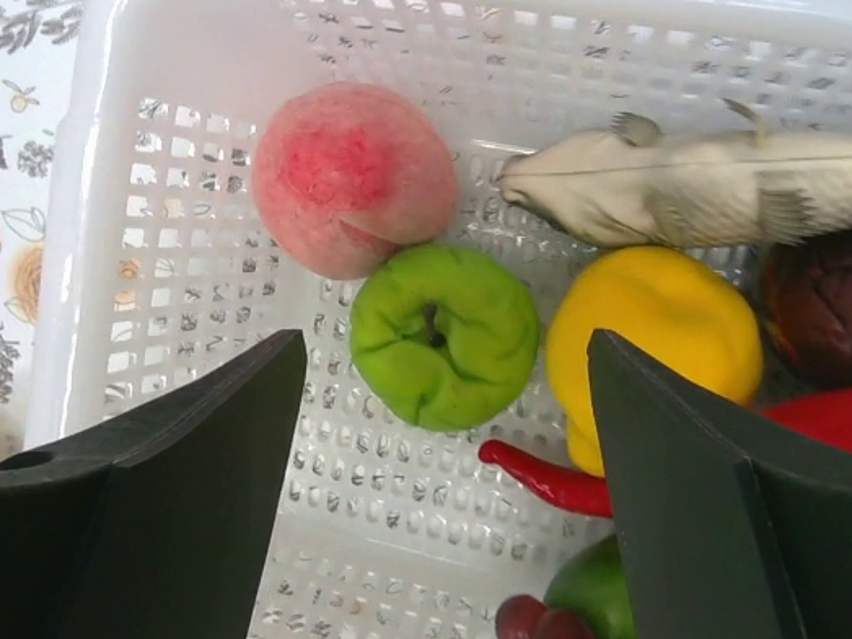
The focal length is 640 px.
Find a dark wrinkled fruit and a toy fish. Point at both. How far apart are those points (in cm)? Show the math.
Dark wrinkled fruit: at (520, 613), depth ≈ 22.6 cm
Toy fish: at (629, 183), depth ≈ 20.6 cm
Difference in the image plane ≈ 15.4 cm
Depth difference = 22.6 - 20.6 = 2.0 cm
Straight-line distance = √(difference in the image plane² + depth difference²) = √(15.4² + 2.0²) = 15.5 cm
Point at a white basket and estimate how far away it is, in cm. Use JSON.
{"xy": [520, 39], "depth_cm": 18.8}
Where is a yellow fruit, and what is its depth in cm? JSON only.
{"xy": [654, 295], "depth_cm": 20.4}
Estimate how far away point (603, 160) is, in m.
0.21
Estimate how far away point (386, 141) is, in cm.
20.6
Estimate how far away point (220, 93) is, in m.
0.21
